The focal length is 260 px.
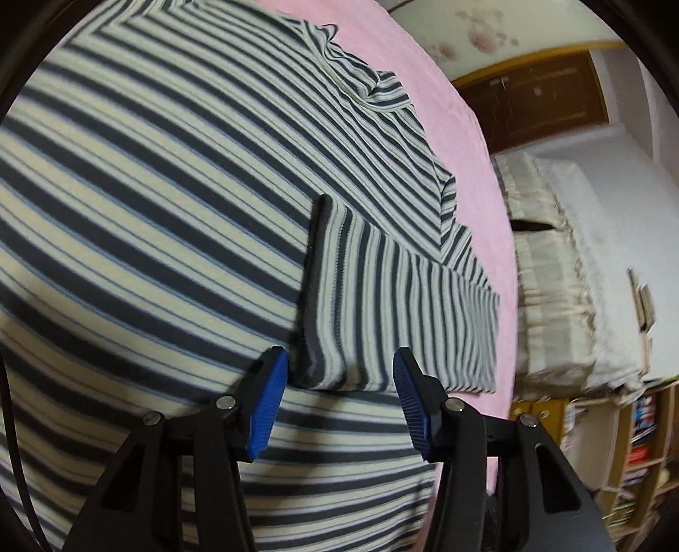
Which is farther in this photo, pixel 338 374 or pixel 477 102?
pixel 477 102

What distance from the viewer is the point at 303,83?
0.157 metres

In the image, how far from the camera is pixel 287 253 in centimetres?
13.2

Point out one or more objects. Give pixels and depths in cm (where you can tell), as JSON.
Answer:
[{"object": "cuff", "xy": [327, 297], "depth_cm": 14.0}, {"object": "bookshelf", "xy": [637, 446]}, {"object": "long-sleeved shirt", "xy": [149, 221], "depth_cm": 8.4}]

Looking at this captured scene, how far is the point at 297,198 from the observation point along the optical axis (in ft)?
0.462

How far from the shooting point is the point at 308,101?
0.158m

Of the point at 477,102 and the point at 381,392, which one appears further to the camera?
the point at 477,102

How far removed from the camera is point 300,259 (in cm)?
13.7

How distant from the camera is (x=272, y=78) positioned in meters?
0.136

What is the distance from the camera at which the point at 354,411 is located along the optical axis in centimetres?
14.6

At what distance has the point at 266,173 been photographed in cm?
12.8

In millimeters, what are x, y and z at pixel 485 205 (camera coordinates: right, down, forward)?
(334, -190, 503)

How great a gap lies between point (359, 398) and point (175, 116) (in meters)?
0.190

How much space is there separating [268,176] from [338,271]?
2.59 inches

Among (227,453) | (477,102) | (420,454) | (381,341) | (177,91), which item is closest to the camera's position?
(227,453)

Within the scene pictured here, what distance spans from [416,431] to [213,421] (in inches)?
2.65

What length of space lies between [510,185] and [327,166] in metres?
1.598

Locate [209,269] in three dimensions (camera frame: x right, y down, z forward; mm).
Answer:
(-55, -8, 102)
